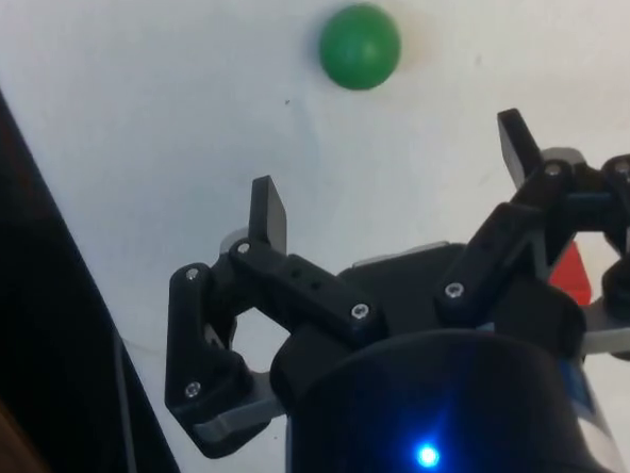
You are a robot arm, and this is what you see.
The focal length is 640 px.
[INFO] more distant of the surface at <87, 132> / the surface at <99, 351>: surface at <99, 351>
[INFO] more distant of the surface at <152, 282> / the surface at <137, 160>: surface at <152, 282>
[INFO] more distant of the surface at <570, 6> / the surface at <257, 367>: surface at <257, 367>
